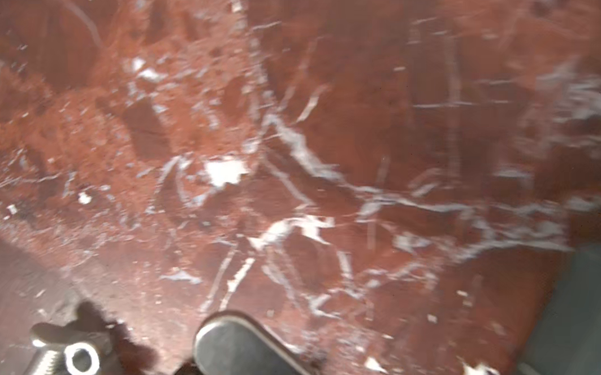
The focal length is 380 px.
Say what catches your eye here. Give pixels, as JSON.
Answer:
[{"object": "silver winged fastener", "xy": [250, 355]}]

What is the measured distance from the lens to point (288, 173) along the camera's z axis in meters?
0.196

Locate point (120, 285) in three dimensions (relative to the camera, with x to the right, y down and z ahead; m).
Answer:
(-0.096, 0.049, 0.200)

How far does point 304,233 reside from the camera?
0.639 ft

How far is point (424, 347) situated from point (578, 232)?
9.0 centimetres

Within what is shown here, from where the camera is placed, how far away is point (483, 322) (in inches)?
7.44

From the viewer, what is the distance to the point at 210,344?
0.285 ft

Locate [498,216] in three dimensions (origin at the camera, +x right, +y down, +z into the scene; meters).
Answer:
(0.096, 0.014, 0.189)

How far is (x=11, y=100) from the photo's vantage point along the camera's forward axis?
8.06 inches

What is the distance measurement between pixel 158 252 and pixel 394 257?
0.402ft

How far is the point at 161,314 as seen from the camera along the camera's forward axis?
19.8 cm

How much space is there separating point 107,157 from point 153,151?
0.085 feet

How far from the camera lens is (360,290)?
0.193 m

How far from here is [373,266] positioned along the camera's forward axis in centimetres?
19.2

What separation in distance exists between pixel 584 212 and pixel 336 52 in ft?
0.459
